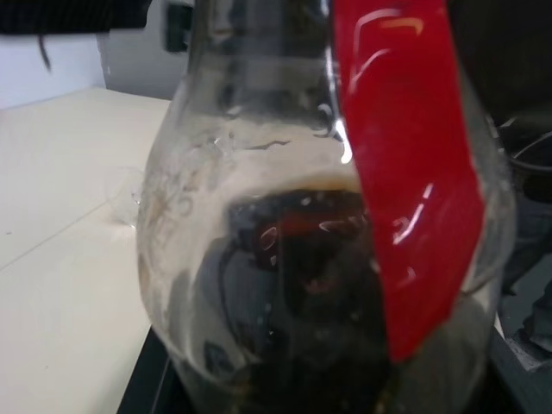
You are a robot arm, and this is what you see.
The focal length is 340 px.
(1) Quick one: depth of the surface at <77, 345>?
1. 0.220 m
2. 0.341 m
3. 0.528 m
Solution: 1.
(2) the depth at the surface at <21, 340>?
1. 0.220 m
2. 0.126 m
Solution: 1.
(3) How far is it from the surface at <408, 291> over to the surface at <21, 340>?
1. 0.074 m
2. 0.248 m
3. 0.135 m
Solution: 2.
(4) How much distance lies between the surface at <65, 255> and the surface at <83, 244>, point to point?
Solution: 0.018 m.
